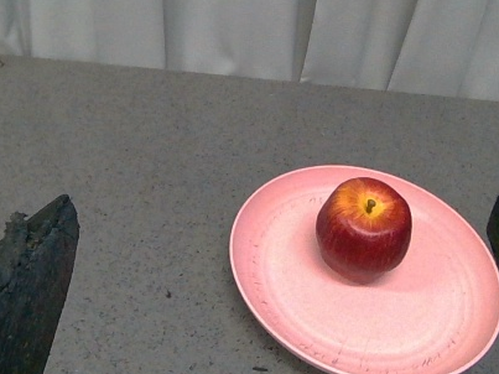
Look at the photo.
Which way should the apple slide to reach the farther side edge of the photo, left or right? left
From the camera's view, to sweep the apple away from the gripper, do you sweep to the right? yes
